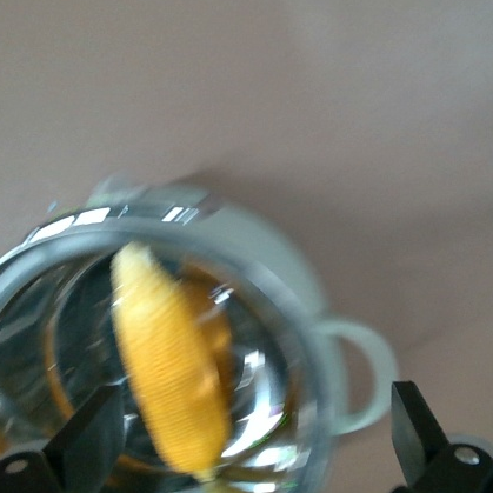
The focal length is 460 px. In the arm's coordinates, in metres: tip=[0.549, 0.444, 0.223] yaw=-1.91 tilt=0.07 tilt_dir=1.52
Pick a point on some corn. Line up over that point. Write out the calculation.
Corn: at (167, 358)
Where the gripper would land: (279, 312)
Error right in the picture ~ -0.069 m
Error up in the picture ~ -0.034 m
Picture right, in the arm's axes = (cos(yaw), sin(yaw)) = (cos(-1.91), sin(-1.91)) = (-0.333, -0.943)
Picture up, in the arm's axes = (-sin(yaw), cos(yaw)) = (0.943, -0.333)
Move = error right * picture right + error up * picture up = -0.069 * (-0.333, -0.943) + (-0.034) * (0.943, -0.333) = (-0.009, 0.076) m
Target = tip + move = (0.549, 0.444) + (-0.009, 0.076) = (0.540, 0.520) m
Length of the move = sqrt((-0.009)**2 + 0.076**2) = 0.077 m
Lined up before the move (within 0.02 m)? 0.077 >= 0.02, so no
